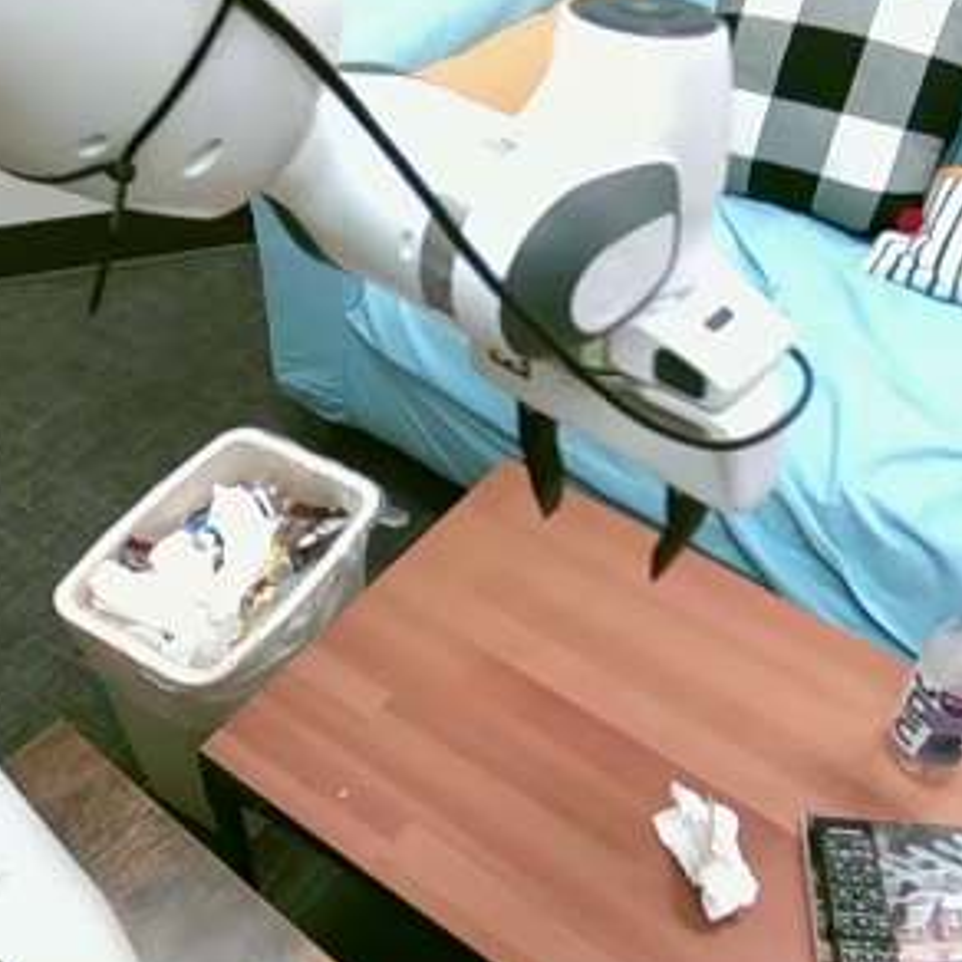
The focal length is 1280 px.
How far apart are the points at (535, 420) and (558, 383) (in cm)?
5.1
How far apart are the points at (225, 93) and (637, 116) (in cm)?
25.7
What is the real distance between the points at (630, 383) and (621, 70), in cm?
19.3
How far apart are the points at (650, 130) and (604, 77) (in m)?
0.03
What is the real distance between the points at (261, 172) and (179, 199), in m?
0.03
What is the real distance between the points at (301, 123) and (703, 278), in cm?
32.1
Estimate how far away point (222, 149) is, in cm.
36.5
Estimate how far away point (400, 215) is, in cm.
56.5
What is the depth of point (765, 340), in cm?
63.9
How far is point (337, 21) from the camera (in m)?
0.37
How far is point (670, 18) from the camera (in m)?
0.55
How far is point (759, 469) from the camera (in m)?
0.67
